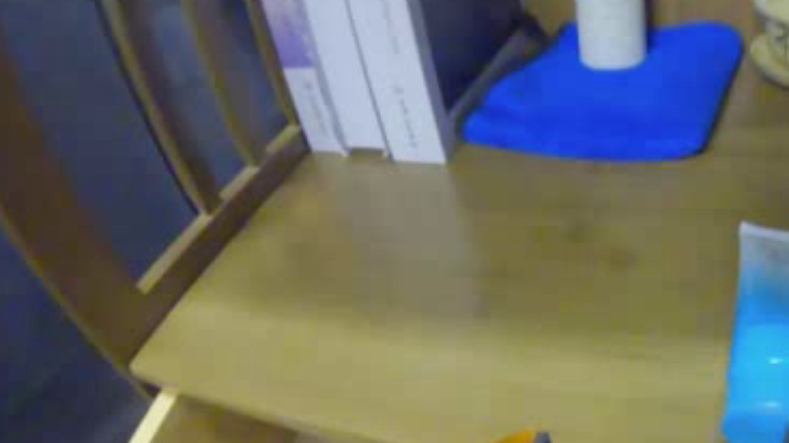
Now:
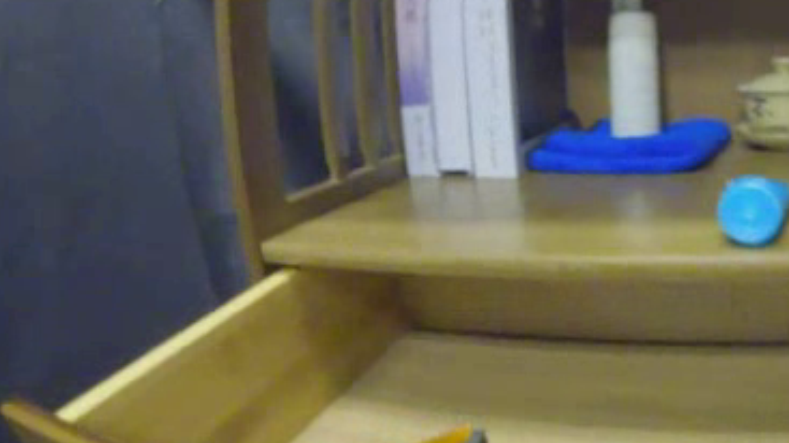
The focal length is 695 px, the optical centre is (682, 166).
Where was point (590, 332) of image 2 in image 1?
hidden
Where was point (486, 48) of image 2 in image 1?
out of view
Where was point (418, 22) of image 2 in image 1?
out of view
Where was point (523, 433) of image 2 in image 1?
out of view
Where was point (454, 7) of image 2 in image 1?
out of view
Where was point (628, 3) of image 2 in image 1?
out of view
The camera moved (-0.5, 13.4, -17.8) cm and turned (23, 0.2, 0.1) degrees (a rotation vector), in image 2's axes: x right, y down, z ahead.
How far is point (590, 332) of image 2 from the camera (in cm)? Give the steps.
In image 1: hidden, so can't triangulate
Depth ≈ 46.2 cm
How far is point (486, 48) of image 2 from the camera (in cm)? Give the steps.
In image 1: out of view, so can't triangulate
Depth ≈ 50.1 cm
